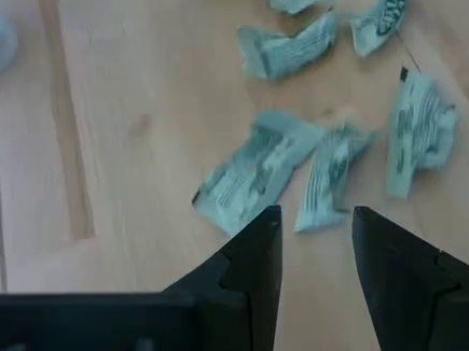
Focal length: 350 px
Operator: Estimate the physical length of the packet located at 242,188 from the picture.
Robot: I'd guess 5.7 cm.
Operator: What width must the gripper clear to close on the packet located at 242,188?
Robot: Roughly 2.7 cm.
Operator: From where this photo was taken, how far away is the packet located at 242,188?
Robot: 14.6 cm or so.
